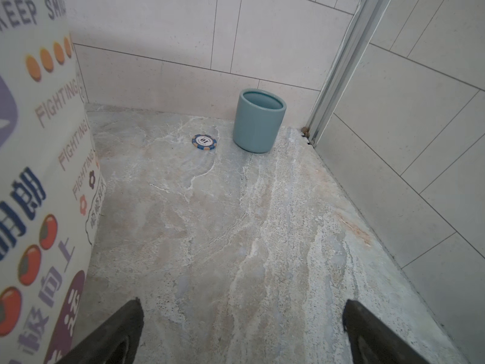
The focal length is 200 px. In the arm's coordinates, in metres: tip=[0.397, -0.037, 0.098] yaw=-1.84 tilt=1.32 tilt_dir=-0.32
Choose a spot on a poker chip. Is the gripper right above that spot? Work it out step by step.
Poker chip: pixel (204, 142)
Going straight down, the gripper lands at: (215, 362)
Gap right in the image ≈ -0.044 m
Gap up in the image ≈ 0.267 m
Image right, in the arm's axes = (cos(yaw), sin(yaw)) = (cos(-1.84), sin(-1.84)) = (-0.266, -0.964)
Image up, in the arm's axes = (-sin(yaw), cos(yaw)) = (0.964, -0.266)
Move = gap right · image right + gap up · image up = -0.044 · (-0.266, -0.964) + 0.267 · (0.964, -0.266) = (0.269, -0.029) m
New position = tip + move = (0.397, -0.037) + (0.269, -0.029) = (0.666, -0.066) m
Length of the move = √(0.269² + (-0.029)²) = 0.271 m
Lined up (within 0.02 m)? 0.271 ≥ 0.02, so no
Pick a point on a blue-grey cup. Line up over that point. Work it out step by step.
Blue-grey cup: pixel (258, 119)
Going straight down, the gripper lands at: (215, 362)
Gap right in the image ≈ 0.034 m
Gap up in the image ≈ 0.261 m
Image right, in the arm's axes = (cos(yaw), sin(yaw)) = (cos(-1.84), sin(-1.84)) = (-0.266, -0.964)
Image up, in the arm's axes = (-sin(yaw), cos(yaw)) = (0.964, -0.266)
Move = gap right · image right + gap up · image up = 0.034 · (-0.266, -0.964) + 0.261 · (0.964, -0.266) = (0.243, -0.102) m
New position = tip + move = (0.397, -0.037) + (0.243, -0.102) = (0.640, -0.139) m
Length of the move = √(0.243² + (-0.102)²) = 0.264 m
Lined up before moving (within 0.02 m)? 0.264 ≥ 0.02, so no
